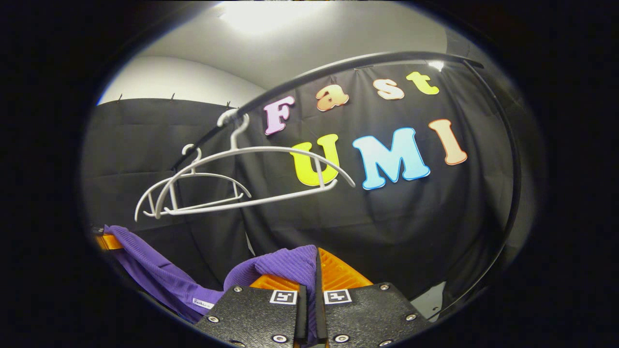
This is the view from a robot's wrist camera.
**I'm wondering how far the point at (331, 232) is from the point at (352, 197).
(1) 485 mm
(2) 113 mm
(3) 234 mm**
3

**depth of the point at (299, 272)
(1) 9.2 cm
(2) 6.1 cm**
1

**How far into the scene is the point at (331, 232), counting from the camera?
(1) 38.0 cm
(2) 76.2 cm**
2

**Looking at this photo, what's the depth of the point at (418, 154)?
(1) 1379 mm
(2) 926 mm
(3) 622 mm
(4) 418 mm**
3

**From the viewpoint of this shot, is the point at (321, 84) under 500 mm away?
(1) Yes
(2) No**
2

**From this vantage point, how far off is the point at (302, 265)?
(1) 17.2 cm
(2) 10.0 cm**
2

